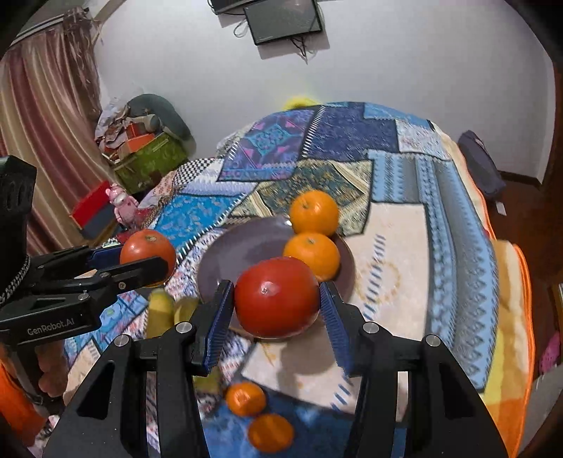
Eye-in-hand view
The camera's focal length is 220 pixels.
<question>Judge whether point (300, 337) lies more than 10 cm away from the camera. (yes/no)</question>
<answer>Yes.</answer>
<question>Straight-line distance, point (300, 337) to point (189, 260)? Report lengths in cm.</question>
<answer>That's roughly 20.2 cm.</answer>
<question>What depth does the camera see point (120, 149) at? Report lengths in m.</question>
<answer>Point (120, 149) sits about 1.154 m away.</answer>
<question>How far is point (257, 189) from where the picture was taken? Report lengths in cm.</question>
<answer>It's about 44.9 cm away.</answer>
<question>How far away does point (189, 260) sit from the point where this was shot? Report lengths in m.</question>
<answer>The camera is 0.313 m from point (189, 260).</answer>
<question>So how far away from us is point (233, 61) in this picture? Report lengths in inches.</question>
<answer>Around 40.9 in.</answer>
